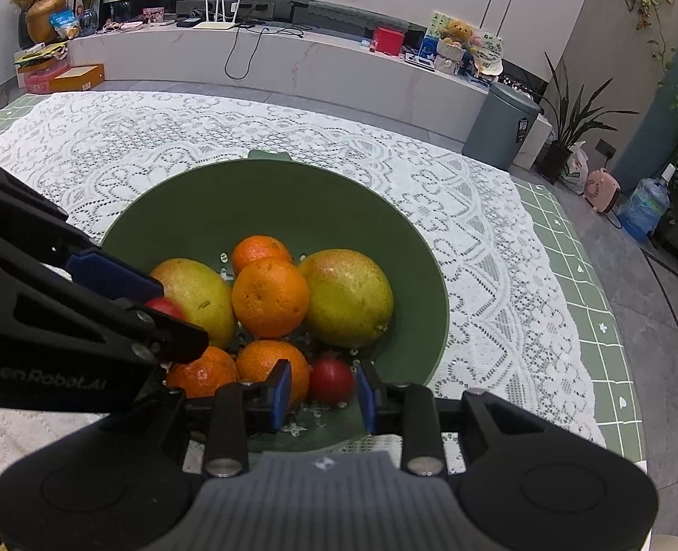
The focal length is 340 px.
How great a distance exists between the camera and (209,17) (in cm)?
138.2

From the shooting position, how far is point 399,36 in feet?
4.545

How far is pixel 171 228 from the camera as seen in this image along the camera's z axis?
0.216 metres

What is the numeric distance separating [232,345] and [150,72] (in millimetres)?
1966

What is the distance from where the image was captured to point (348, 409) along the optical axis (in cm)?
20.2

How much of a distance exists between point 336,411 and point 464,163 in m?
0.446

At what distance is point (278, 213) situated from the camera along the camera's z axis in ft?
0.845

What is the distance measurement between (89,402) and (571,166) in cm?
220.0

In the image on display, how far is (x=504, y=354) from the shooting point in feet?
0.904

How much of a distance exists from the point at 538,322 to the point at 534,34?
1.880 m

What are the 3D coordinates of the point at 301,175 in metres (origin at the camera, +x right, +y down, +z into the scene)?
(-0.027, -0.073, 0.243)

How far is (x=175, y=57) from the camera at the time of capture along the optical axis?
1.390m

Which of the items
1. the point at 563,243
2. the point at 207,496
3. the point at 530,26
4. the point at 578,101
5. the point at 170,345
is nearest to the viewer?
the point at 207,496

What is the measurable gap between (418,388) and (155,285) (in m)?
0.134

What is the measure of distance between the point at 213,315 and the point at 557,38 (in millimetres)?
2143

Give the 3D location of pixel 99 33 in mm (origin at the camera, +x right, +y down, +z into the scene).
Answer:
(-1387, -1455, 1258)

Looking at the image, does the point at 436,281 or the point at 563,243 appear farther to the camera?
the point at 563,243

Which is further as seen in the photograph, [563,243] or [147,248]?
[563,243]

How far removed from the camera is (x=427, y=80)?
1417mm

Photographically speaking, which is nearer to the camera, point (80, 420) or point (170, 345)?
point (170, 345)

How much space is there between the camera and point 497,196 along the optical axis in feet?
1.506

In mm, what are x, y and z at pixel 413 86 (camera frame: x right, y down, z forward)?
(365, -910, 1455)

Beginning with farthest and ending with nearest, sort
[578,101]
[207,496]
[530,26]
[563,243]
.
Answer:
1. [578,101]
2. [530,26]
3. [563,243]
4. [207,496]
